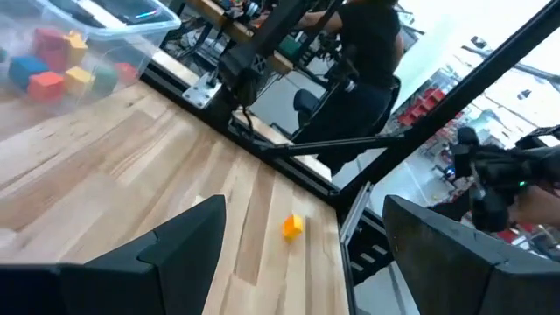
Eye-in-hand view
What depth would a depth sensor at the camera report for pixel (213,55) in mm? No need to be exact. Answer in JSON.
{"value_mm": 2615}
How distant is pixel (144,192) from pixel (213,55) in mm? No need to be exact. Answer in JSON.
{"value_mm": 2482}
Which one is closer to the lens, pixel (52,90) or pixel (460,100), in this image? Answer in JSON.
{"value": "pixel (52,90)"}
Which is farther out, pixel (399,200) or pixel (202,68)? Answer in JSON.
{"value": "pixel (202,68)"}
